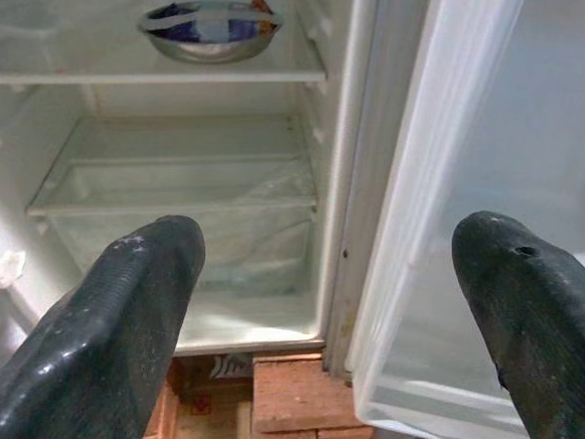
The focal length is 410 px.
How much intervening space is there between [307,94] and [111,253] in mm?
552

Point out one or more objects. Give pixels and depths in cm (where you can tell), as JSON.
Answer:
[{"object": "clear crisper drawer", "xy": [246, 245]}, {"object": "metal bowl", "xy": [210, 32], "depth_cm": 45.4}]

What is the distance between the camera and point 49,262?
584mm

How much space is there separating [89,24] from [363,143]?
328 mm

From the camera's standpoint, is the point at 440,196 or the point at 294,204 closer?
the point at 440,196

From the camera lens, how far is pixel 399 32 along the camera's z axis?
0.961ft

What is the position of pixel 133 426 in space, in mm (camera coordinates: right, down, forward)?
(-26, 34, 69)

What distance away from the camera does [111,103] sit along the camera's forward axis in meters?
0.73

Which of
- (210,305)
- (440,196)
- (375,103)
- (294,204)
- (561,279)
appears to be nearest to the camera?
(561,279)

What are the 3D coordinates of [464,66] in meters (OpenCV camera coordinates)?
(0.093, -0.083, 0.219)

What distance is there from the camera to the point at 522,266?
73mm

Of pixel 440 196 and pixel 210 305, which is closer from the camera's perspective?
pixel 440 196

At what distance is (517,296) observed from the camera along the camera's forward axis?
73 mm

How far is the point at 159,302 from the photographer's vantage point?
2.91 inches

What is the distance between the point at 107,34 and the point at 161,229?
1.518 feet

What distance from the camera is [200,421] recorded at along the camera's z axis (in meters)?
0.82

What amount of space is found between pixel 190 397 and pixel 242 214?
471mm

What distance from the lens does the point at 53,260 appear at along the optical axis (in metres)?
0.59
